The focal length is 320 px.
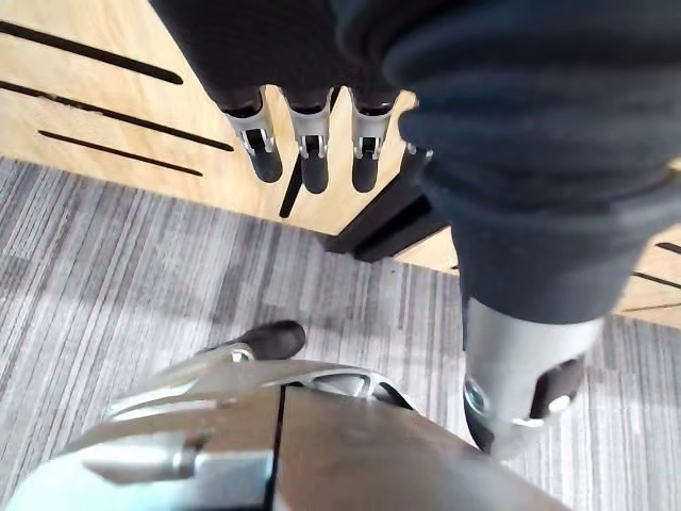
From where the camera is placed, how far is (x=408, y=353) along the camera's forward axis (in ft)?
2.201

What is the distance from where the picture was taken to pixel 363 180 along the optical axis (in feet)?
0.668

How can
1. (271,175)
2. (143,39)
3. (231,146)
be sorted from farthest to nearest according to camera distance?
1. (231,146)
2. (143,39)
3. (271,175)

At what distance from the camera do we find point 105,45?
270 mm

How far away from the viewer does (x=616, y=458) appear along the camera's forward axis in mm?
771

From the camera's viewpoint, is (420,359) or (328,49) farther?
(420,359)

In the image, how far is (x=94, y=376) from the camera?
1.618 ft

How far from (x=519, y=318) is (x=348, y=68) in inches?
2.94

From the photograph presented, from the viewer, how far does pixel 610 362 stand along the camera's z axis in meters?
0.819

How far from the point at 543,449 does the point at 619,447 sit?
237 millimetres

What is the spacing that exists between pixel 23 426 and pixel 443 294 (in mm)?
746

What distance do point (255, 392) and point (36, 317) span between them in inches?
23.70

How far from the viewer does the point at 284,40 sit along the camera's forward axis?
7.7 centimetres

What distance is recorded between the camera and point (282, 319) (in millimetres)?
605

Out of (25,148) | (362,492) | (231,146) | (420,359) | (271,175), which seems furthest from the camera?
(420,359)

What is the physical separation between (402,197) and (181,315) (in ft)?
1.369

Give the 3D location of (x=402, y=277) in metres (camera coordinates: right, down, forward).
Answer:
(0.117, 0.026, 0.704)

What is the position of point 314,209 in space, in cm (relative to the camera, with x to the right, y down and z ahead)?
(-5.7, -9.1, 51.7)

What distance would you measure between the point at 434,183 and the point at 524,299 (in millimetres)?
31

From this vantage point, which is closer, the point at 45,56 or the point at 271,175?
the point at 271,175

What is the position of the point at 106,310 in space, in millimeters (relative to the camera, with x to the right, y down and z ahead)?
(-390, 72, 519)

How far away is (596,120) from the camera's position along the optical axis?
1.83 inches

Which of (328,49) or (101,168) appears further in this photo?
(101,168)
